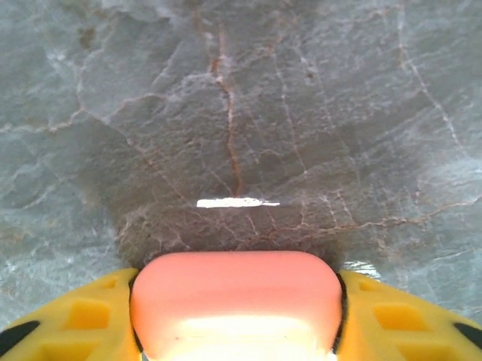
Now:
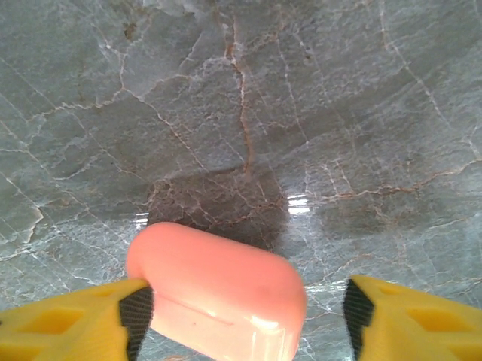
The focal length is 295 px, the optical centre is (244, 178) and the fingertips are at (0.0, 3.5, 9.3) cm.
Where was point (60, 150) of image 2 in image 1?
[7, 180]
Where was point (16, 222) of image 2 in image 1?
out of view
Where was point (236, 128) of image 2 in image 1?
[223, 155]
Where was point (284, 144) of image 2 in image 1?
[278, 173]
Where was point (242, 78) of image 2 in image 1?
[230, 99]
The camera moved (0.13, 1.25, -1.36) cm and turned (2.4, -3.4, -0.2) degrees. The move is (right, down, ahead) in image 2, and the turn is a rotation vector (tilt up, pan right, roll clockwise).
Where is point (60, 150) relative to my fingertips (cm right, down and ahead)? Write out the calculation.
In image 1: (7, 180)
Lens distortion: small
Corrected for the turn = (7, 180) rotated by (-2.4, 3.4, 0.2) degrees = (34, 191)
Parallax in y = 191 - 150 = 41 px
Pixels from centre = 191 - 178 = 13 px
Depth = (focal length × move down - pixels from centre × move ahead) / parallax = (295 × 1.25 - 13 × (-1.36)) / 41 = (368.75 - (-17.68)) / 41 = 386.43 / 41 = 9.4 cm
Right of the camera = (x - centre x) × depth / focal length = (60 - 244) × 9.4 / 295 = -5.9 cm
Down from the camera = (y - centre y) × depth / focal length = (150 - 178) × 9.4 / 295 = -0.9 cm
From the fingertips = (right, down, depth) - fingertips = (-5.9, -0.9, 9.4) - (0.0, 3.5, 9.3) = (-5.9, -4.4, 0.1) cm
Would closing now pinch that exact spot? no
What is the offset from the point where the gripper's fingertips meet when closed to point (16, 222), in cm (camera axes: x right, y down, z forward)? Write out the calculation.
In image 1: out of view, so can't triangulate
Depth by eye ≈ 10.8 cm
Right of the camera = (x - centre x) × depth / focal length = (16 - 244) × 10.8 / 295 = -8.3 cm
Down from the camera = (y - centre y) × depth / focal length = (222 - 178) × 10.8 / 295 = 1.6 cm
From the fingertips = (right, down, depth) - fingertips = (-8.3, 1.6, 10.8) - (0.0, 3.5, 9.3) = (-8.3, -1.9, 1.5) cm
Would closing now pinch that exact spot? no
